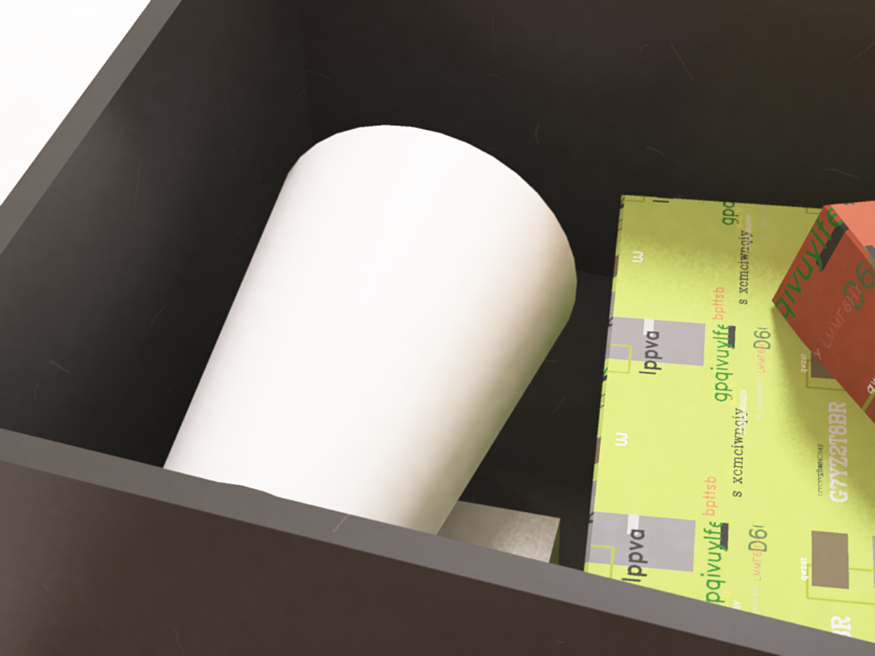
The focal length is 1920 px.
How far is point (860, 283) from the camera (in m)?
0.389
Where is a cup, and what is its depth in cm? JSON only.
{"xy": [381, 329], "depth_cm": 38.9}
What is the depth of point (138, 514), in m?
0.325
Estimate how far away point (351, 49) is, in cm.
49.7
